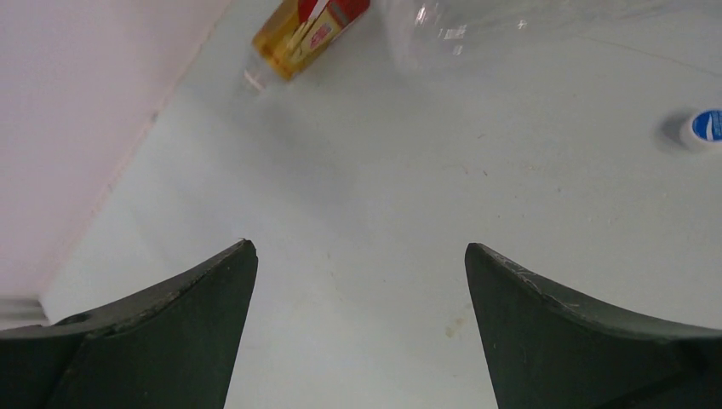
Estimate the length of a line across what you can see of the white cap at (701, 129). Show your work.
Real size ≈ 2.7 cm
Edge pixels: (701, 112), (701, 148)
Apparent size = 148 - 112 = 36 px
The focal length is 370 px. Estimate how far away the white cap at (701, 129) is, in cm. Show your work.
Distance = focal length * real size / apparent size = 370 * 2.7 / 36 = 27.8 cm
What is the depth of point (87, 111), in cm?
52.2
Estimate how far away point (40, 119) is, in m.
0.489
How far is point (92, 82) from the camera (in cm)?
50.9
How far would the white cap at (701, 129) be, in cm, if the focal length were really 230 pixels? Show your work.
Distance = focal length * real size / apparent size = 230 * 2.7 / 36 = 17.2 cm
